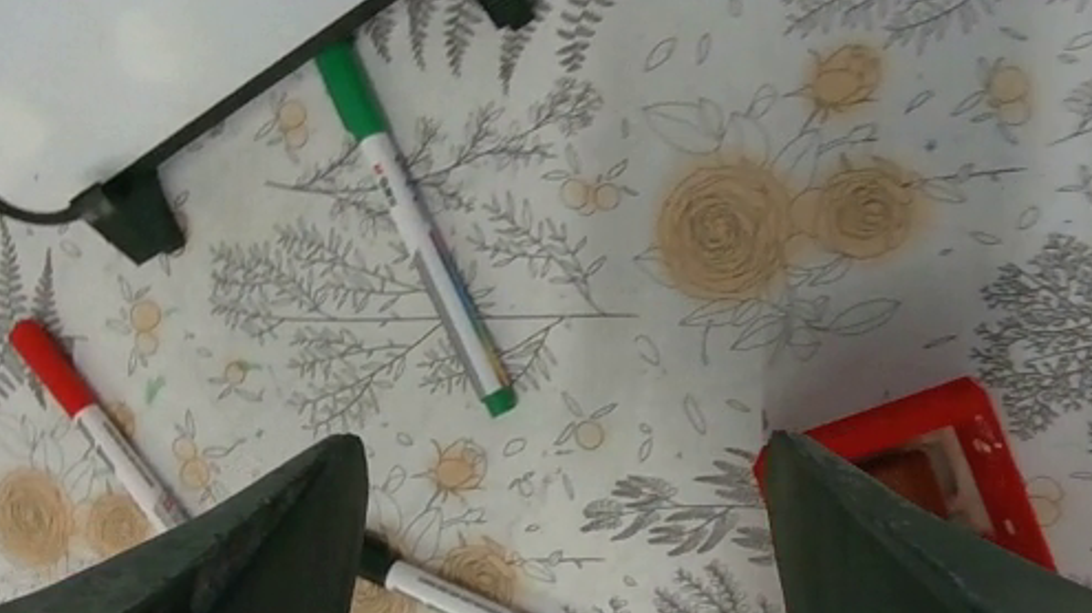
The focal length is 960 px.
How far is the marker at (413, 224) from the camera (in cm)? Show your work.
Actual size ≈ 13.3 cm
Opposite edges: (329, 45), (503, 414)
Size in the image = sqrt((503 - 329)^2 + (414 - 45)^2) = 408 px
Distance = focal length * actual size / size in the image = 960 * 13.3 / 408 = 31.3 cm
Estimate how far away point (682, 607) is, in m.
0.303
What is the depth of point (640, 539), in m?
0.305
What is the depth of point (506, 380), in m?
0.310
